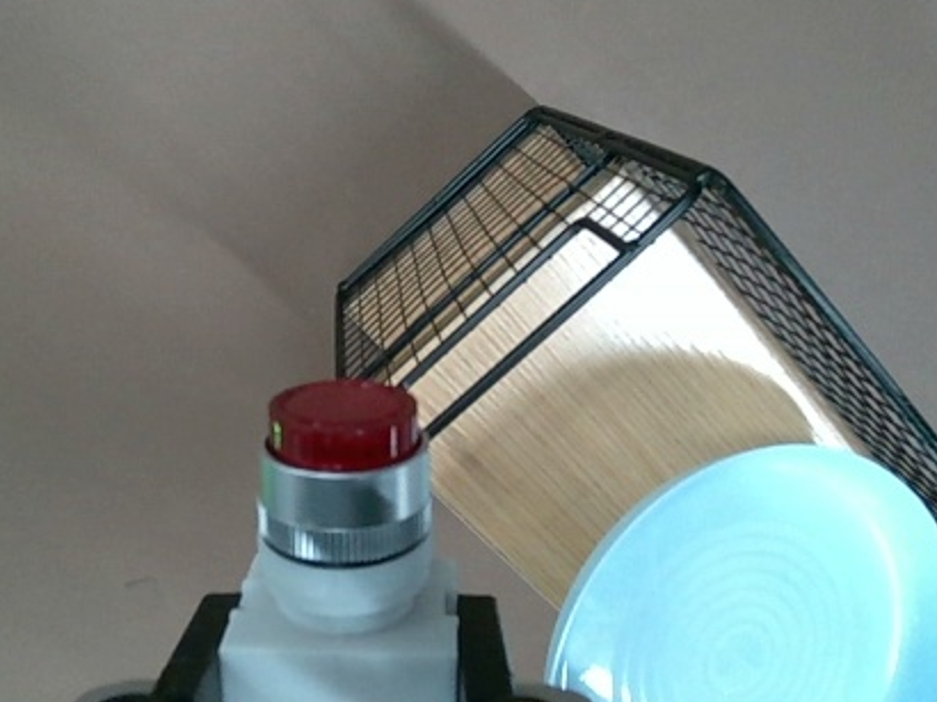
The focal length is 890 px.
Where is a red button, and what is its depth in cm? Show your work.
Pixel: (341, 424)
Endpoints: (270, 425), (417, 425)
Size in the image = 417 - 270 = 147 px
Physical size ≈ 2.2 cm
Distance from the camera = focal length · physical size / size in the image = 890 · 2.2 / 147 = 13.3 cm
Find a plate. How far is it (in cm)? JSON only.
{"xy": [773, 600], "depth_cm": 35.5}
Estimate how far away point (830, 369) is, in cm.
33.2
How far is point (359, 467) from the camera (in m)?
0.131
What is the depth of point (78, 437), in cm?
54.0
